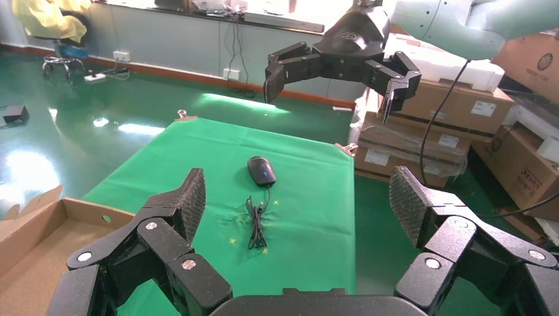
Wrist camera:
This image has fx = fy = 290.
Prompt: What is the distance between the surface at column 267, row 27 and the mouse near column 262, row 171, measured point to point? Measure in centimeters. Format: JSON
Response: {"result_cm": 241.9}

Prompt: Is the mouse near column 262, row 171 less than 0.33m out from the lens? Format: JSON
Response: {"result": false}

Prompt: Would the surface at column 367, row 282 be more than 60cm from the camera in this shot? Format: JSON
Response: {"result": true}

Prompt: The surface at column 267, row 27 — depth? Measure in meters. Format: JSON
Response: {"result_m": 2.744}

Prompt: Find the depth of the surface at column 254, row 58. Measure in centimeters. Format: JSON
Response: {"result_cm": 294.5}

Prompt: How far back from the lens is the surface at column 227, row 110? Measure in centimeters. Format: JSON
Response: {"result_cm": 269.6}

